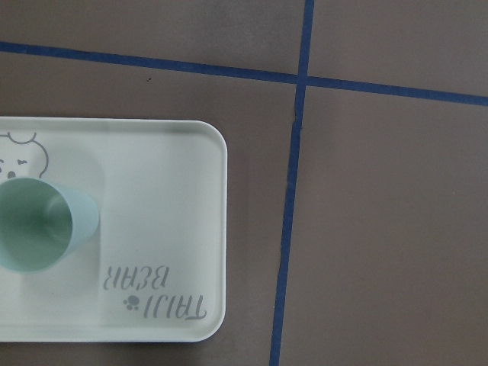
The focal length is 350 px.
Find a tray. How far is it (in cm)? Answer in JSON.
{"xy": [146, 281], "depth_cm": 35.9}
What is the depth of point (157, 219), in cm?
36.1
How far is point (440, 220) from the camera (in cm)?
37.7
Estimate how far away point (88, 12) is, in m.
0.365
